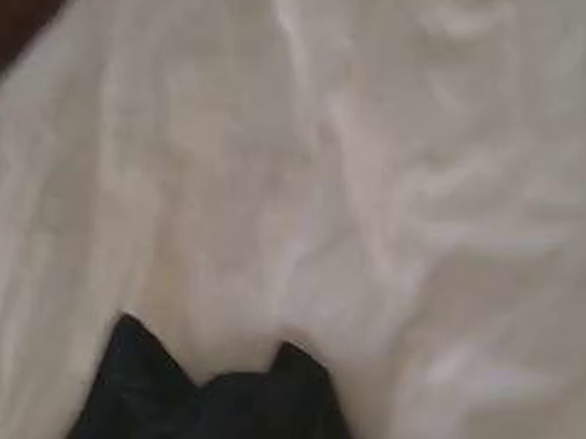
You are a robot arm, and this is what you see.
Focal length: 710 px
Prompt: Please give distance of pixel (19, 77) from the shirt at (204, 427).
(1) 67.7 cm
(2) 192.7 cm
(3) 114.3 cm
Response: 3

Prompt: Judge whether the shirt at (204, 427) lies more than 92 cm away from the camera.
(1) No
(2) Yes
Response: 1

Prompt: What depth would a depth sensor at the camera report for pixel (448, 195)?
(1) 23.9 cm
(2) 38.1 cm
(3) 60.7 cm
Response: 2

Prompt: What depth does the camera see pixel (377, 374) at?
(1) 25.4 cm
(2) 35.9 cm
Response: 2

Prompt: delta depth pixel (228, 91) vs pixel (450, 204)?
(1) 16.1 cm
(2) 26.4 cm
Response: 2

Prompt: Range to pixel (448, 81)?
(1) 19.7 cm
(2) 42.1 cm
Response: 2

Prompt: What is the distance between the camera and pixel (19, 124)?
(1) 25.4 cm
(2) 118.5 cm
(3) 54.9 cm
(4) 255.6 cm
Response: 2

